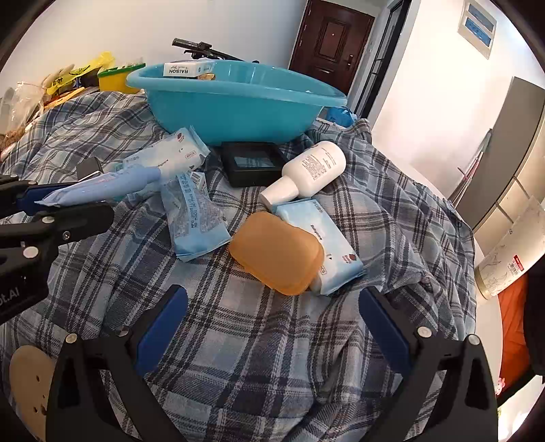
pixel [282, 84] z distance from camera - 14.5 in
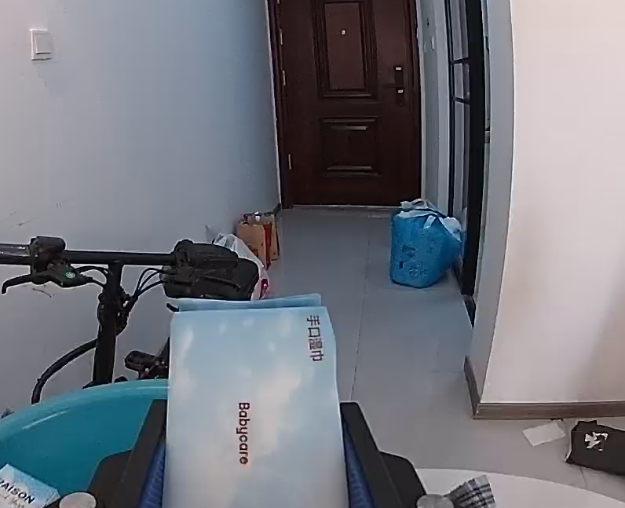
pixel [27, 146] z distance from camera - 42.7 in
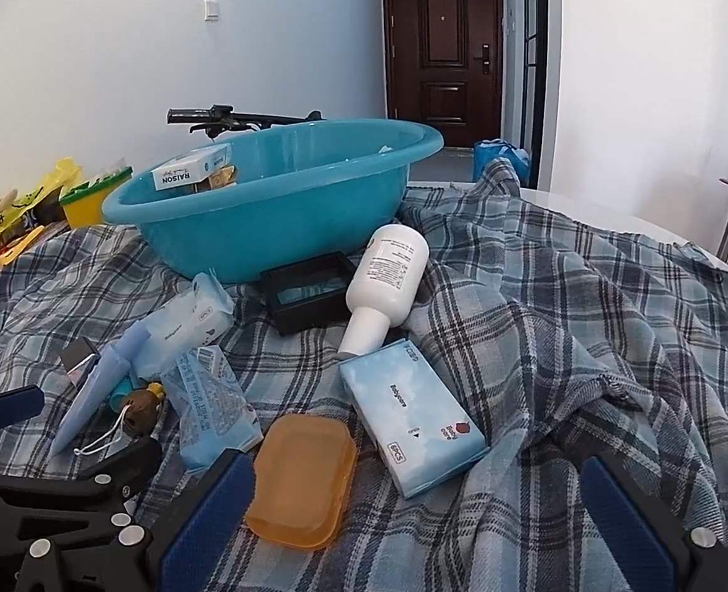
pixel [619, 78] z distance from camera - 42.1 in
